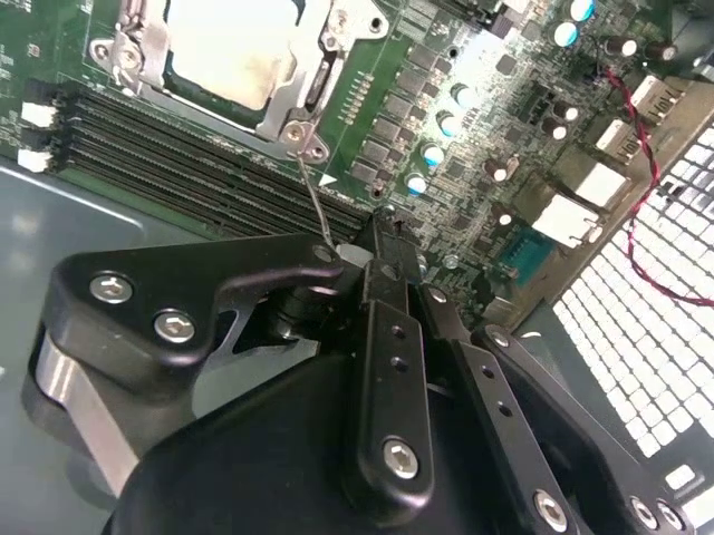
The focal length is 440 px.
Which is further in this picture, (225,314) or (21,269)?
(21,269)

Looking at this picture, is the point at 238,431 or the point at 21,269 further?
the point at 21,269

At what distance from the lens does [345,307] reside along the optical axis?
0.369ft

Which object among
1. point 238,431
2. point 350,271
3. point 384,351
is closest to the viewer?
point 238,431

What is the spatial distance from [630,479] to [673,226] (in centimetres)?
10.3

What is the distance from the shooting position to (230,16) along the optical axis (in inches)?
6.36

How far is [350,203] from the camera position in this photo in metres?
0.21

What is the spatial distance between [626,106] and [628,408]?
0.373 feet

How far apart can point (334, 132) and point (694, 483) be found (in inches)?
6.63

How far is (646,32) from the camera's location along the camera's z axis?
0.17 meters

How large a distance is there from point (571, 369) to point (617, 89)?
113 millimetres

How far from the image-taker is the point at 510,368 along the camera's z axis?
0.11 m

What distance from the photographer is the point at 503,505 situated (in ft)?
0.21

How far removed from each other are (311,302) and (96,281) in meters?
0.05

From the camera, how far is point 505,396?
87 mm

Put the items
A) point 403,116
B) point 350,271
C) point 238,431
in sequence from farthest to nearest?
point 403,116 → point 350,271 → point 238,431

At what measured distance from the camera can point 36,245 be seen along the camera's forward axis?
203 millimetres

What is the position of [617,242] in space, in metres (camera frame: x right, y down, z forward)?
(0.102, -0.009, 0.170)

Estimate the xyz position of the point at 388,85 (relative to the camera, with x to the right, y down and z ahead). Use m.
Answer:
(0.014, -0.074, 0.180)

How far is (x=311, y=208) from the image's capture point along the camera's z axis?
0.21m

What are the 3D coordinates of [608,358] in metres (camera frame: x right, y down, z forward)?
(0.089, 0.033, 0.154)

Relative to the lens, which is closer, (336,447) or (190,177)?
(336,447)

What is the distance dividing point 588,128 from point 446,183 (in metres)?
0.06
